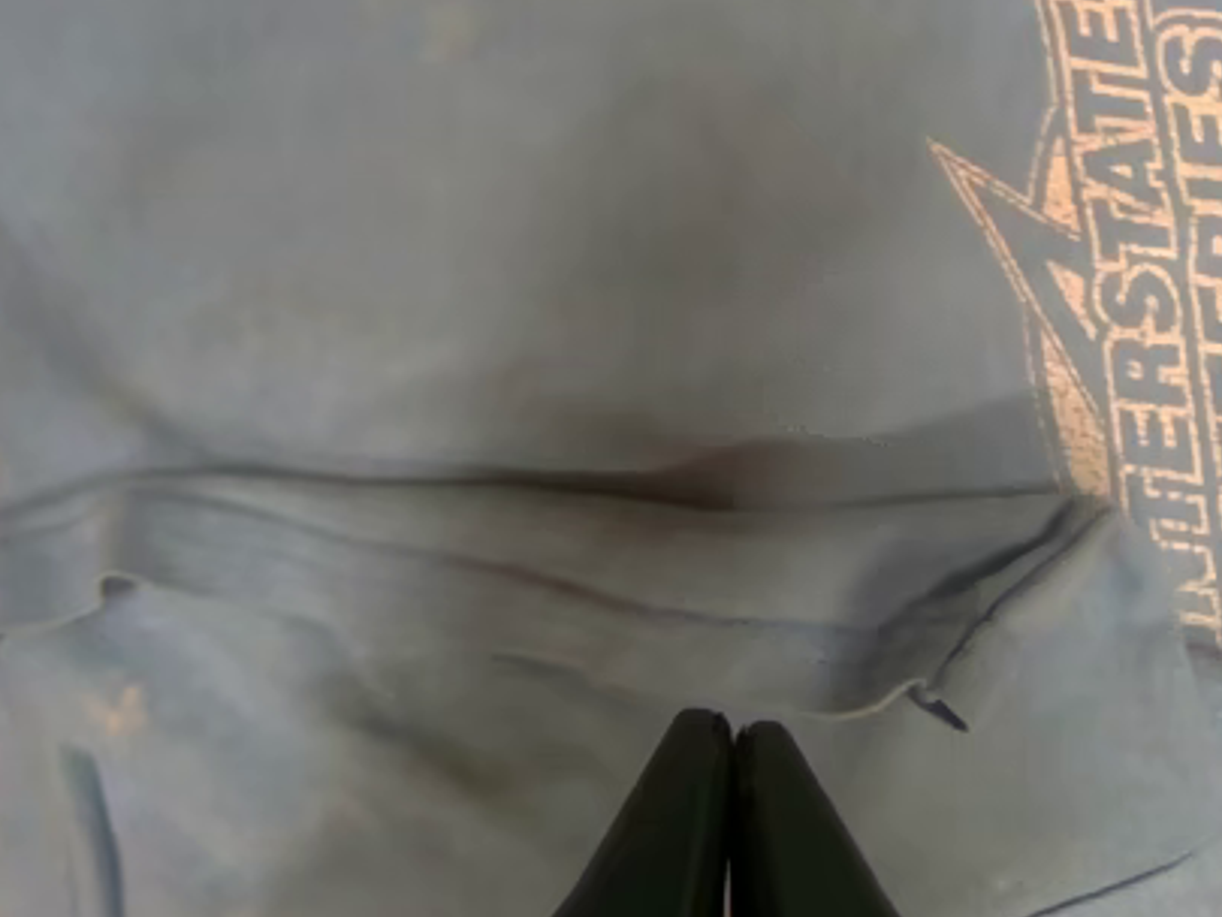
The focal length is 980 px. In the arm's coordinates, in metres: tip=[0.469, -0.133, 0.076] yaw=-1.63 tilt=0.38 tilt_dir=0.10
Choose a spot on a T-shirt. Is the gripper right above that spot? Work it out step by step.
T-shirt: pixel (523, 294)
Spot straight below the gripper: (761, 569)
Offset right in the image: about -0.042 m
Offset up in the image: about 0.048 m
Image right, in the arm's axes = (cos(yaw), sin(yaw)) = (cos(-1.63), sin(-1.63)) = (-0.059, -0.998)
Image up, in the arm's axes = (-sin(yaw), cos(yaw)) = (0.998, -0.059)
Move = offset right * image right + offset up * image up = -0.042 * (-0.059, -0.998) + 0.048 * (0.998, -0.059) = (0.050, 0.039) m
Goal = tip + move = (0.469, -0.133) + (0.050, 0.039) = (0.519, -0.094) m
Distance to move = sqrt(0.050^2 + 0.039^2) = 0.063 m
Lined up (within 0.02 m)? 0.063 >= 0.02, so no
